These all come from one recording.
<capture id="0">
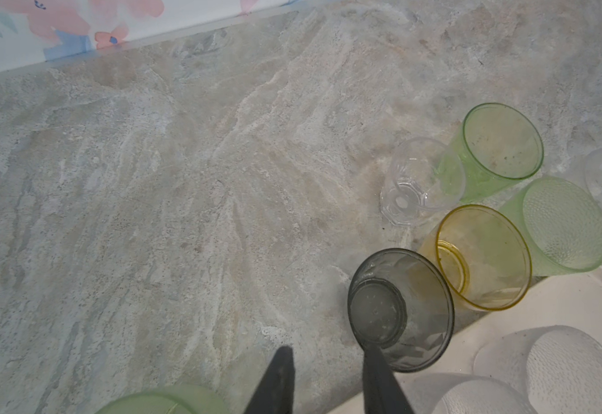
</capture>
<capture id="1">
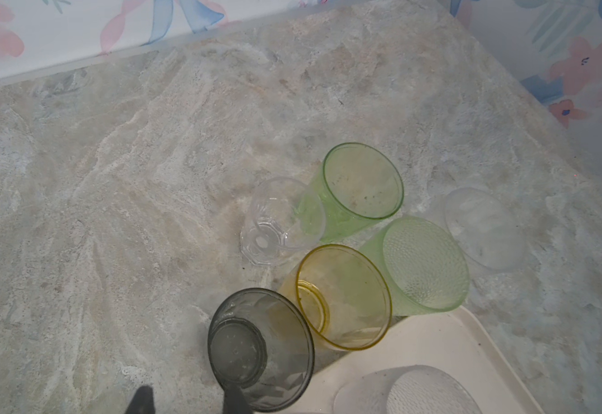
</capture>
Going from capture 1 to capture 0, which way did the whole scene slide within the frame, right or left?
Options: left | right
right
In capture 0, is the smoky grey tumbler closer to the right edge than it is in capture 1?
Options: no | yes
yes
